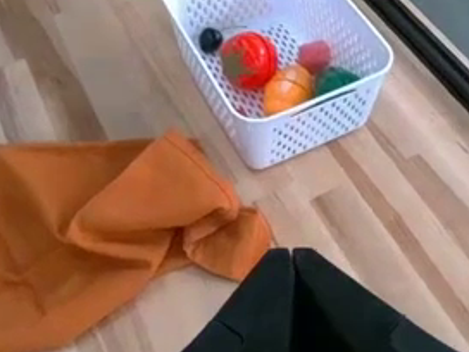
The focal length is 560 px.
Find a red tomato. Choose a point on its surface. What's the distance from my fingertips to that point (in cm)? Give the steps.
Where the fingertips would meet: pixel (300, 271), depth ≈ 10.9 cm
Red tomato: pixel (250, 56), depth ≈ 51.6 cm
Forward = object depth - fingertip depth = 51.6 - 10.9 = 40.7 cm
Right of the fingertips ≈ -0.6 cm
Down from the fingertips ≈ -12.7 cm
Total distance = sqrt(forward^2 + right^2 + down^2) = sqrt(40.7^2 + (-0.6)^2 + (-12.7)^2) = 42.6 cm
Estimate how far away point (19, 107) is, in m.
0.555
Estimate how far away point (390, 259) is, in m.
0.458
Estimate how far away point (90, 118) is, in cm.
54.6
